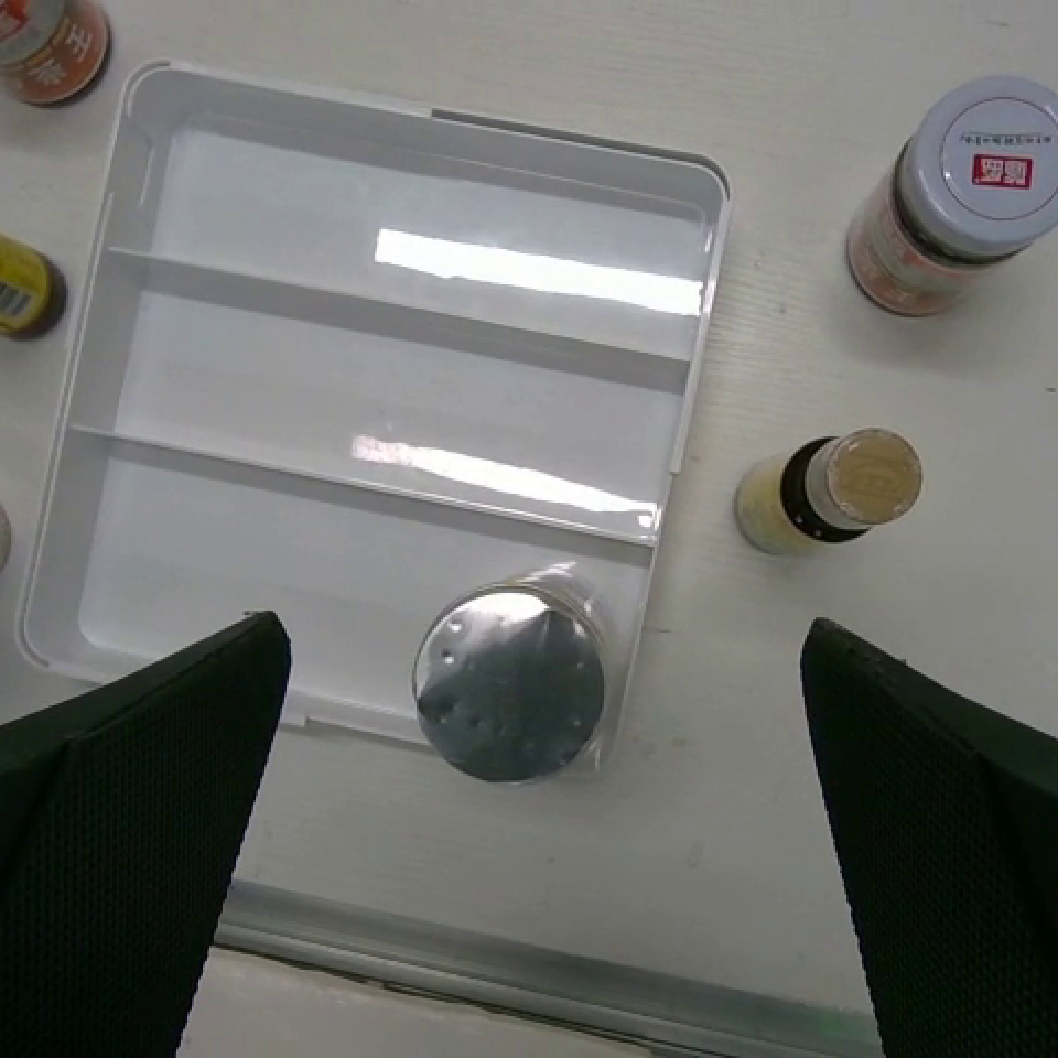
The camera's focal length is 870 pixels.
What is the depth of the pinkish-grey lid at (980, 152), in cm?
31.3
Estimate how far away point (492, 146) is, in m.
0.377
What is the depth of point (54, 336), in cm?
41.8
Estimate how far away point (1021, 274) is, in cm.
39.4
